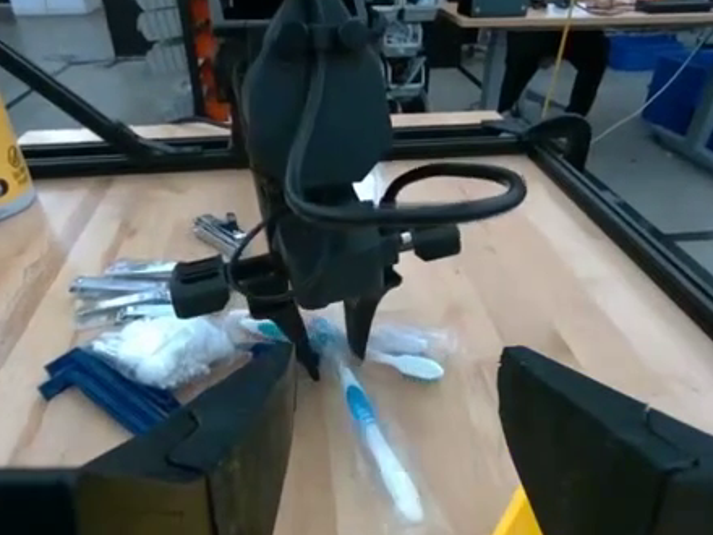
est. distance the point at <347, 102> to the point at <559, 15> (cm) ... 227.7
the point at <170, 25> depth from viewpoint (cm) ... 249.3
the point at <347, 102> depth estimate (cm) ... 22.5
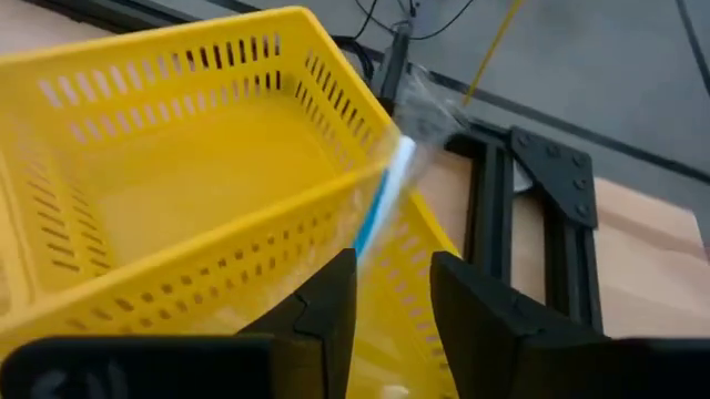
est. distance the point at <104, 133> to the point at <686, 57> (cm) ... 299.6
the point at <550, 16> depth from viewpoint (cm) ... 205.0
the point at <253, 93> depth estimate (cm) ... 22.9
